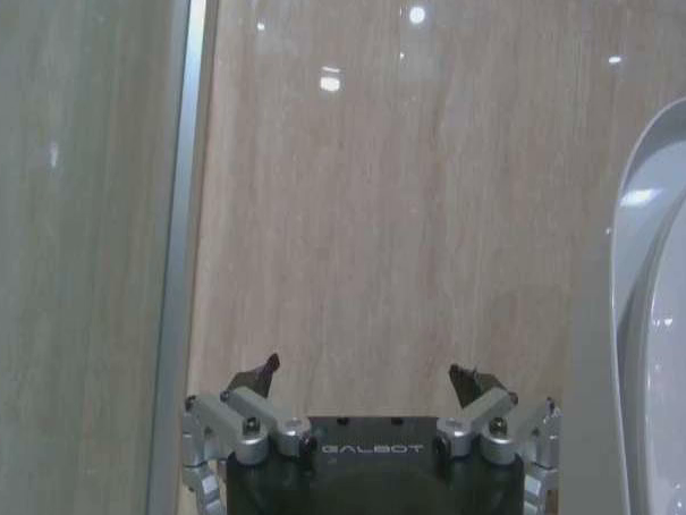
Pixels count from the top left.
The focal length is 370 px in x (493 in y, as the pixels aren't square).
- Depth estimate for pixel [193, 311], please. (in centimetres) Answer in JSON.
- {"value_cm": 57.9}
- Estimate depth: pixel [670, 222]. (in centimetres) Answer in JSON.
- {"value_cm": 27.7}
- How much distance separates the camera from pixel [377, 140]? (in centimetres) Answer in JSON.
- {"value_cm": 60.2}
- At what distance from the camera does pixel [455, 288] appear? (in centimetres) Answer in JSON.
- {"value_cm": 60.6}
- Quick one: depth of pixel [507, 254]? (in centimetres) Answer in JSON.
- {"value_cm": 61.1}
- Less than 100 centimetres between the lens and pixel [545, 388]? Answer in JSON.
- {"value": true}
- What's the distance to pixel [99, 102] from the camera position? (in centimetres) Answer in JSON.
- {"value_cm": 52.9}
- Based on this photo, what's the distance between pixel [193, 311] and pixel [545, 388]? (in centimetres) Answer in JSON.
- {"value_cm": 58.9}
